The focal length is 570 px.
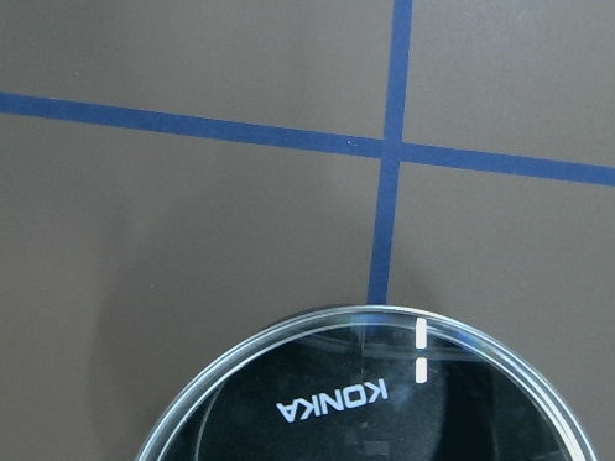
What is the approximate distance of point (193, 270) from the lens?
29.0 cm

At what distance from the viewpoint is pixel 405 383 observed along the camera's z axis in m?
0.205

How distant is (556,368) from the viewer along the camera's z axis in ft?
0.960

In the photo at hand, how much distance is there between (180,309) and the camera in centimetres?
28.9

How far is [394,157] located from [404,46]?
0.194 feet

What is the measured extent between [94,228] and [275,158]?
0.313 feet

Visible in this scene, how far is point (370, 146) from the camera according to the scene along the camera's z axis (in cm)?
29.4

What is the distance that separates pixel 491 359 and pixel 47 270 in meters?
0.212

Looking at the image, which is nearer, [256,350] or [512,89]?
[256,350]

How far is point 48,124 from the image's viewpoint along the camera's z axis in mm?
290

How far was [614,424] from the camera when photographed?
0.293 m

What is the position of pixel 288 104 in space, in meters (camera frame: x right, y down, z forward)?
(-0.009, -0.065, 0.293)

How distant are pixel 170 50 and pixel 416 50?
0.416ft

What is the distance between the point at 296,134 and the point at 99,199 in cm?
10.3

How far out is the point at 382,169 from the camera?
0.963 feet

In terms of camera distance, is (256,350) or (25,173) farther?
(25,173)

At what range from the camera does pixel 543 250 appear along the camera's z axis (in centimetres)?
29.4

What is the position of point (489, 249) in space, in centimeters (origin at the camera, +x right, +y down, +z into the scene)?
(9.4, 1.0, 29.4)

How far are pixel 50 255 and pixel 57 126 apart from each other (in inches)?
2.52

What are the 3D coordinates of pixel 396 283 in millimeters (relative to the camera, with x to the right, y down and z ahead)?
(45, 27, 292)

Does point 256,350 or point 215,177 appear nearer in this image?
point 256,350
